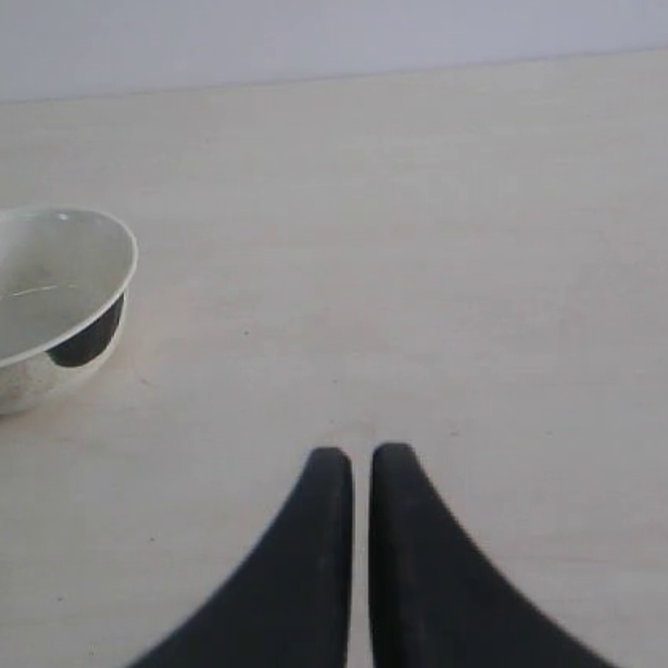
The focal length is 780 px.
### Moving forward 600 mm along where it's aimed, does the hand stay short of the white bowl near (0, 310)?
No

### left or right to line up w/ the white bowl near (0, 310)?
Left, no doubt.

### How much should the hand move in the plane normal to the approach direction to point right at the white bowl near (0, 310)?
Move the gripper 186 mm left and 80 mm down.

